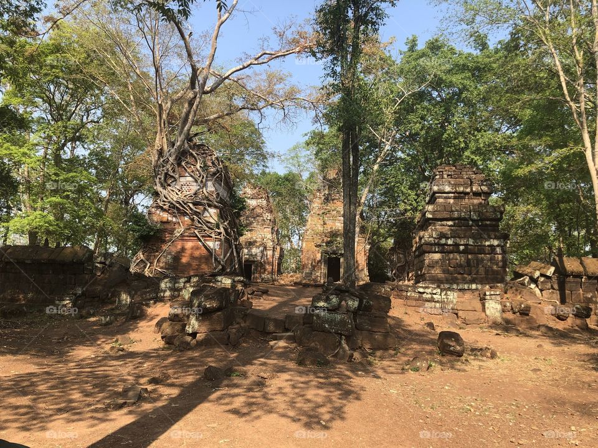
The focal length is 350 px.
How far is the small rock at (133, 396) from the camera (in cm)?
475.4
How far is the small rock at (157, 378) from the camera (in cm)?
546.5
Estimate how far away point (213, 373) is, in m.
5.60
